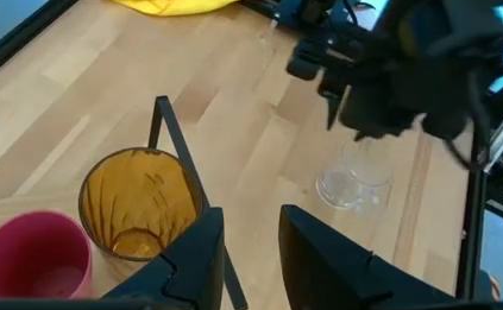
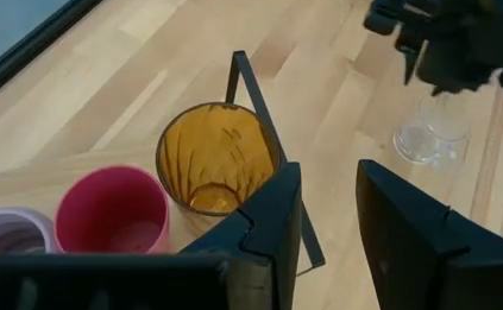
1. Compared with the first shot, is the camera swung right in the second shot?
no
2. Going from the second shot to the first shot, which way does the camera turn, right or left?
right
